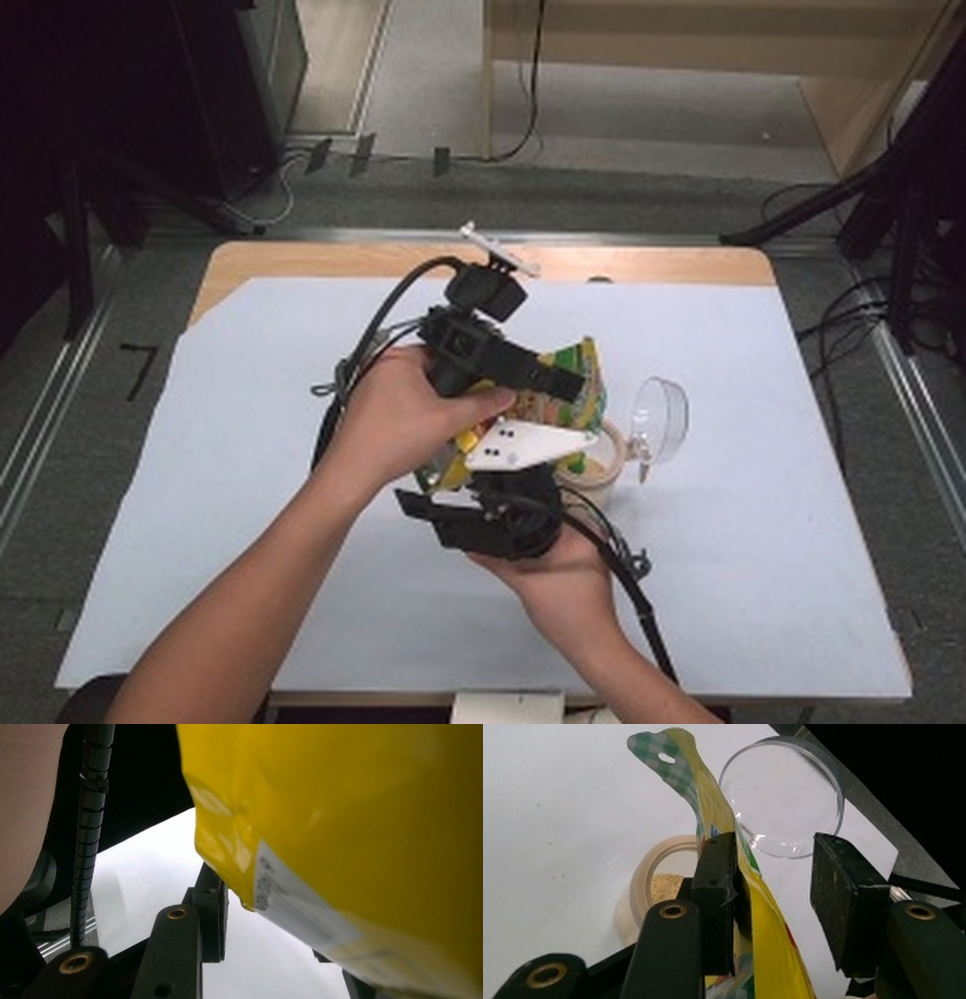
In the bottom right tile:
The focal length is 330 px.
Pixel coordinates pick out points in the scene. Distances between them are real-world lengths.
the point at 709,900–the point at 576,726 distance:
31cm
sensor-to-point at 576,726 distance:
32cm
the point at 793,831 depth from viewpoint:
21cm
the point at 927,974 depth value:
5cm
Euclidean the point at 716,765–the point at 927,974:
35cm
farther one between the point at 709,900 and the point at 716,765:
The point at 716,765
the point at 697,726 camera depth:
39cm
